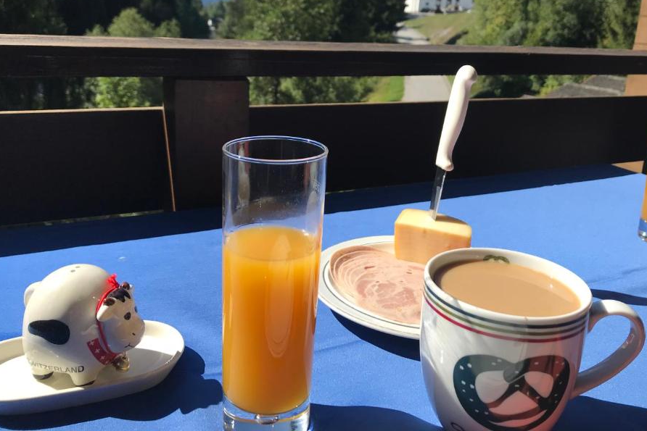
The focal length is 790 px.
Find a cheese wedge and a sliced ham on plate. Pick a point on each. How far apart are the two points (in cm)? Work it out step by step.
Cheese wedge: pixel (428, 235), depth ≈ 74.5 cm
Sliced ham on plate: pixel (379, 282), depth ≈ 72.8 cm
Gap across the image ≈ 6.2 cm
Depth gap = 74.5 − 72.8 = 1.7 cm
Straight-line distance = √(gap across the image² + depth gap²) = √(6.2² + 1.7²) = 6.4 cm
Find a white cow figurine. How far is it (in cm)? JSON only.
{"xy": [79, 324], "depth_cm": 54.8}
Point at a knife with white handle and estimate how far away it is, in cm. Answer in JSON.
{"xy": [451, 130], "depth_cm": 70.3}
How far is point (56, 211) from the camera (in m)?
1.023
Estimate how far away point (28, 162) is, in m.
0.986
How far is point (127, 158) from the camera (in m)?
1.058
